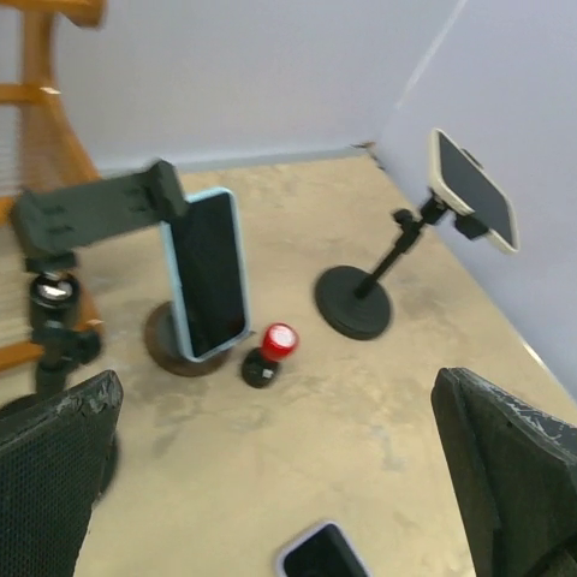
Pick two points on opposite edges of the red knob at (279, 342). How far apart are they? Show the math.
Actual span ≈ 3.9 cm
Edge pixels: (270, 360), (288, 325)
Span in the image = √((288 - 270)² + (360 - 325)²) = 39 px
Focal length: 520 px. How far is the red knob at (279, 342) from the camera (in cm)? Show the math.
Depth = focal length × actual span / span in the image = 520 × 3.9 / 39 = 52.0 cm
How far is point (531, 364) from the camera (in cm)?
77.3
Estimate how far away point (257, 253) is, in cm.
66.5
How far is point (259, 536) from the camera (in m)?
0.46
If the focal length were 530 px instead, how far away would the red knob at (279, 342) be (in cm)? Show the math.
Depth = focal length × actual span / span in the image = 530 × 3.9 / 39 = 53.0 cm
